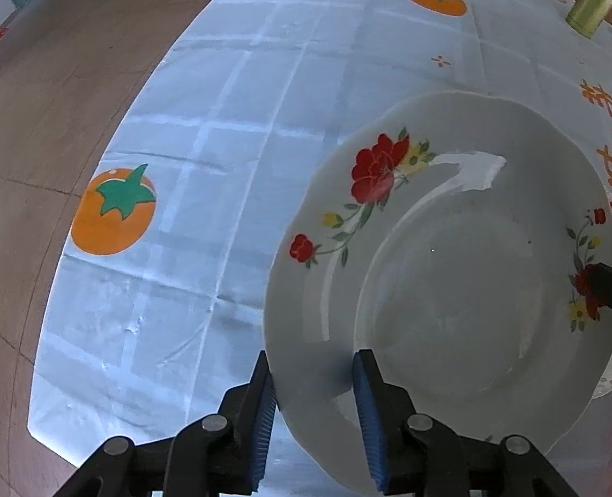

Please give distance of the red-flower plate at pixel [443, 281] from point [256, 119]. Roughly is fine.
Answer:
The direct distance between the red-flower plate at pixel [443, 281] and point [256, 119] works out to 0.20 metres.
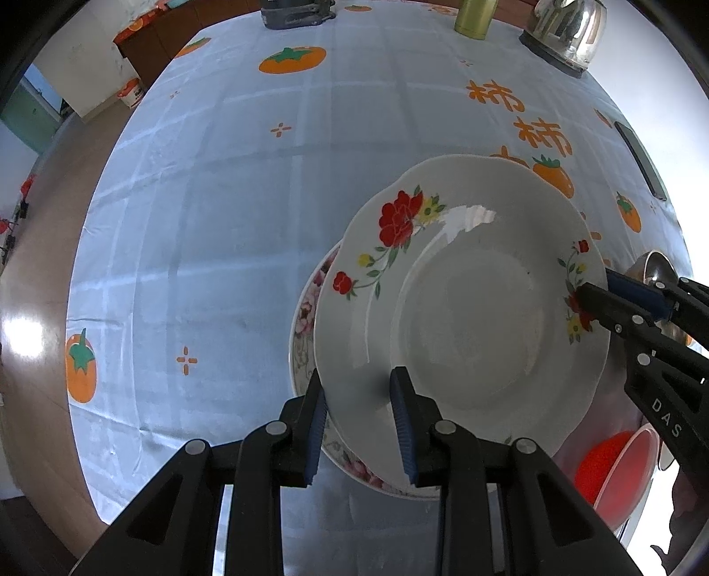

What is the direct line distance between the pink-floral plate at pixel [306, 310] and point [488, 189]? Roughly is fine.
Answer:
The Euclidean distance from the pink-floral plate at pixel [306, 310] to point [488, 189] measures 0.11 metres.
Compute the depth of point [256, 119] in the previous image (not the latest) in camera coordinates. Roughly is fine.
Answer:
The distance between the camera and point [256, 119] in the previous image (not the latest) comes out to 0.26 metres.
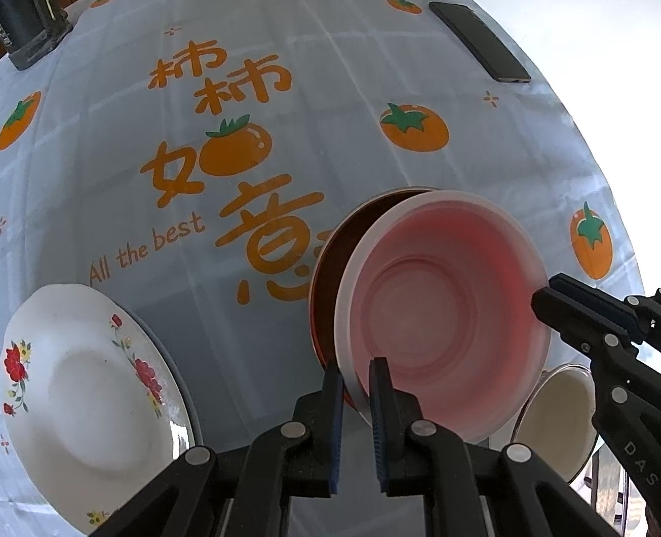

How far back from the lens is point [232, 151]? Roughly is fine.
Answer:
Seen from the camera, point [232, 151] lies at a depth of 0.22 metres.
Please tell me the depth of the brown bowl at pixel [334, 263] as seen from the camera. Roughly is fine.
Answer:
Along the camera's viewing axis, the brown bowl at pixel [334, 263] is 0.15 metres out.
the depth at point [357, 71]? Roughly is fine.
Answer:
Point [357, 71] appears at a camera distance of 0.25 metres.
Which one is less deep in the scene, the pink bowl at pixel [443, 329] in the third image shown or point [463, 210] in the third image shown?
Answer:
Of the pink bowl at pixel [443, 329] in the third image shown and point [463, 210] in the third image shown, the camera is closer to point [463, 210] in the third image shown.
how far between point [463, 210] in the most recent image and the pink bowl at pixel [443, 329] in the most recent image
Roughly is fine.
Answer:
Point [463, 210] in the most recent image and the pink bowl at pixel [443, 329] in the most recent image are 0.07 metres apart.
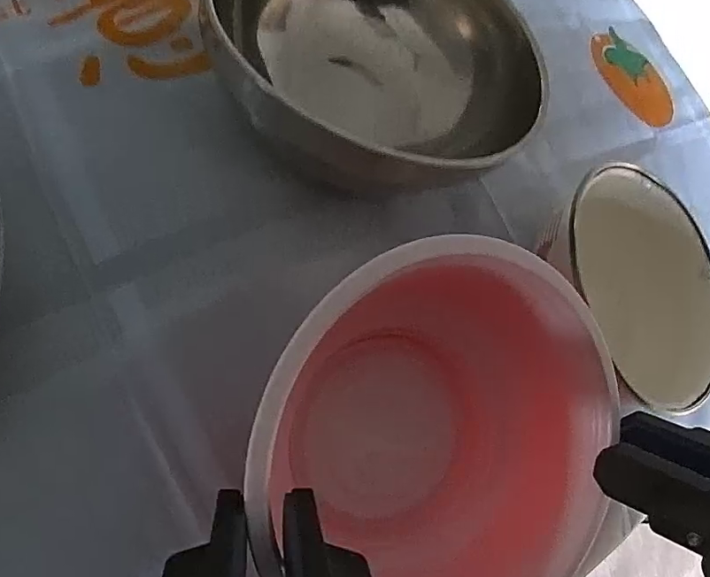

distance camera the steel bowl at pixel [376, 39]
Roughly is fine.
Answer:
The distance between the camera and the steel bowl at pixel [376, 39] comes out to 0.22 metres.
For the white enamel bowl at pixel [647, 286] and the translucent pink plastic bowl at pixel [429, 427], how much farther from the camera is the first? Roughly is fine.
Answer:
Seen from the camera, the white enamel bowl at pixel [647, 286] lies further off than the translucent pink plastic bowl at pixel [429, 427] by about 0.06 metres.
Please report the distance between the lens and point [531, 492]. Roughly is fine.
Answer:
From the viewpoint of this photo, point [531, 492] is 0.16 metres away.
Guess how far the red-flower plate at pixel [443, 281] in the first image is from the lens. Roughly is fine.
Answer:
The estimated depth of the red-flower plate at pixel [443, 281] in the first image from the camera is 0.13 metres.
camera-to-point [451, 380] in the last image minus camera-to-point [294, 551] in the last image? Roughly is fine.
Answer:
Compared with point [294, 551] in the last image, point [451, 380] in the last image is farther from the lens by 0.09 metres.
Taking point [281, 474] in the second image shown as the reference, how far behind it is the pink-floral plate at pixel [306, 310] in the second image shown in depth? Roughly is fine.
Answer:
The pink-floral plate at pixel [306, 310] in the second image shown sits deeper in the scene than point [281, 474] in the second image shown, by 0.08 metres.
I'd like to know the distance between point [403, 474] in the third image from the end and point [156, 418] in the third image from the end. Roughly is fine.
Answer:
From point [403, 474] in the third image from the end to point [156, 418] in the third image from the end it is 0.20 metres.
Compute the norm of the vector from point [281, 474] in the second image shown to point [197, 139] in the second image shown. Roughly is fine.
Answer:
As the crow flies, point [281, 474] in the second image shown to point [197, 139] in the second image shown is 0.31 metres.
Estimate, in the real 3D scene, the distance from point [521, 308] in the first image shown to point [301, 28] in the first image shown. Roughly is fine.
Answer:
Going straight from point [521, 308] in the first image shown to point [301, 28] in the first image shown covers 0.33 metres.
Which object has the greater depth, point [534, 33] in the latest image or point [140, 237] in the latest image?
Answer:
Between point [140, 237] in the latest image and point [534, 33] in the latest image, the one that lies farther from the camera is point [534, 33] in the latest image.
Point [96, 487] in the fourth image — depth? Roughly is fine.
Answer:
Looking through the camera, point [96, 487] in the fourth image is about 0.15 metres away.
